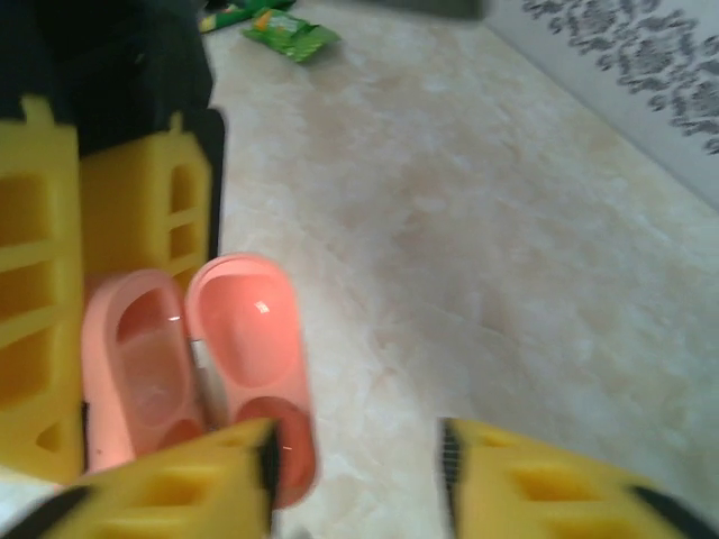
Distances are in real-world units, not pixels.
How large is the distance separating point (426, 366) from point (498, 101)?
27.6 centimetres

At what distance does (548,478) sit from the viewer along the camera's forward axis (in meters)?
0.070

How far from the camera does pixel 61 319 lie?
0.067m

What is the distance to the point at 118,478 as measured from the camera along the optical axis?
6.6 centimetres

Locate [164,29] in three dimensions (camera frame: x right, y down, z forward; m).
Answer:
(-0.035, -0.043, 0.078)

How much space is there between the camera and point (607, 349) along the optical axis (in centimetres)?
32.1

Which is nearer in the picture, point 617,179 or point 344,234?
point 344,234

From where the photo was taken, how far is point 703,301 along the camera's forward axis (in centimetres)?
35.2

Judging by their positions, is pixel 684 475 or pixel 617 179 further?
pixel 617 179

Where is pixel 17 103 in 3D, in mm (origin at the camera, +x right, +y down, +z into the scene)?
(-43, -21, 55)

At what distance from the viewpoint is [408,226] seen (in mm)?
343

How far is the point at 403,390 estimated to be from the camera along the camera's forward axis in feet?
0.938

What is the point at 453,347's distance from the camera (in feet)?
0.998

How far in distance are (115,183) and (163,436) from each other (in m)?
0.048

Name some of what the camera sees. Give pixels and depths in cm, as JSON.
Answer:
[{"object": "lid", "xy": [249, 337], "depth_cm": 9.3}]

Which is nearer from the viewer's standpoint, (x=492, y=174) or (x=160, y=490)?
(x=160, y=490)

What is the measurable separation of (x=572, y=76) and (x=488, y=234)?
0.707 feet

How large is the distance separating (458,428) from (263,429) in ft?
0.121
